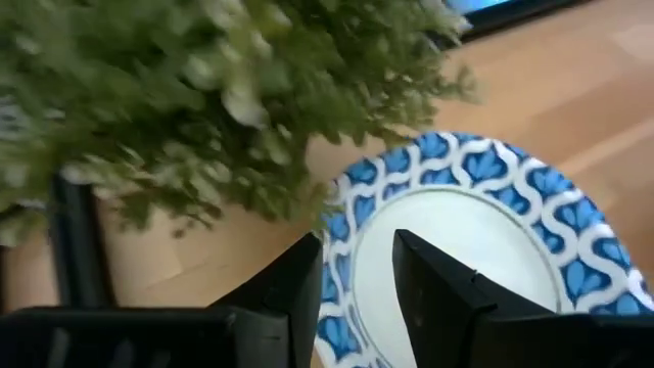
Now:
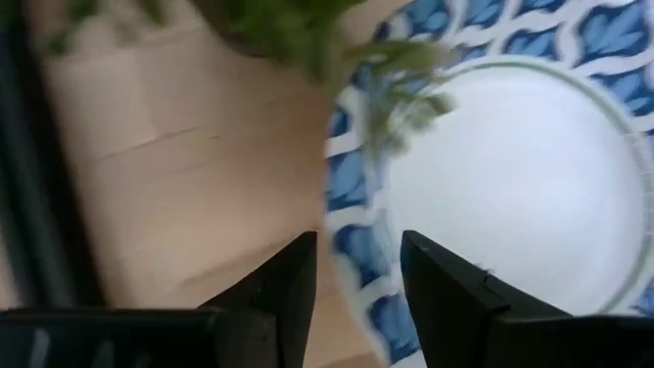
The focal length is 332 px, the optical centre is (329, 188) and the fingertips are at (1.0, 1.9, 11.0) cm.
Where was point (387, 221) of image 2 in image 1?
[358, 313]
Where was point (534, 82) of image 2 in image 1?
[449, 200]
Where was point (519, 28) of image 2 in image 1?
[425, 169]
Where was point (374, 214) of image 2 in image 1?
[345, 306]
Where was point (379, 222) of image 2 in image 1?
[349, 315]
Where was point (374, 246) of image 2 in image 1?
[345, 332]
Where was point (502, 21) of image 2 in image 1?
[413, 167]
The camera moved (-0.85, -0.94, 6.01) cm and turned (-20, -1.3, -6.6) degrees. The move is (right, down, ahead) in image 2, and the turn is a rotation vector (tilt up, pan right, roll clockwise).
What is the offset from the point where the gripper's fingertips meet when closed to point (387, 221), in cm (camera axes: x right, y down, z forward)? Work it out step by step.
In image 1: (358, 313)
Lens distortion: small
Corrected for the turn = (358, 313) rotated by (20, 1.3, 6.6) degrees = (356, 195)
Disparity in x = 356 − 387 = -31 px
Pixels from centre = 356 − 329 = 27 px
Depth = (focal length × move right − pixels from centre × move ahead) ÷ disparity = (332 × (-0.85) − 27 × 6.01) ÷ (-31) = (-282.2 − 162.27) ÷ (-31) = -444.47 ÷ (-31) = 14.3 cm
Right of the camera = (x − centre x) × depth ÷ focal length = (387 − 329) × 14.3 ÷ 332 = 2.5 cm
Down from the camera = (y − centre y) × depth ÷ focal length = (221 − 188) × 14.3 ÷ 332 = 1.4 cm
Offset = (right, down, depth) − fingertips = (2.5, 1.4, 14.3) − (1.0, 1.9, 11.0) = (1.5, -0.5, 3.3) cm
Between the fingers? no
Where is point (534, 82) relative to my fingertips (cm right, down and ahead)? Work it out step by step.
In image 1: (449, 200)
Lens distortion: small
Corrected for the turn = (449, 200) rotated by (20, 1.3, 6.6) degrees = (468, 96)
Disparity in x = 468 − 534 = -66 px
Pixels from centre = 468 − 329 = 139 px
Depth = (focal length × move right − pixels from centre × move ahead) ÷ disparity = (332 × (-0.85) − 139 × 6.01) ÷ (-66) = (-282.2 − 835.39) ÷ (-66) = -1117.59 ÷ (-66) = 16.9 cm
Right of the camera = (x − centre x) × depth ÷ focal length = (534 − 329) × 16.9 ÷ 332 = 10.4 cm
Down from the camera = (y − centre y) × depth ÷ focal length = (82 − 188) × 16.9 ÷ 332 = -5.4 cm
Offset = (right, down, depth) − fingertips = (10.4, -5.4, 16.9) − (1.0, 1.9, 11.0) = (9.4, -7.3, 5.9) cm
Between the fingers? no
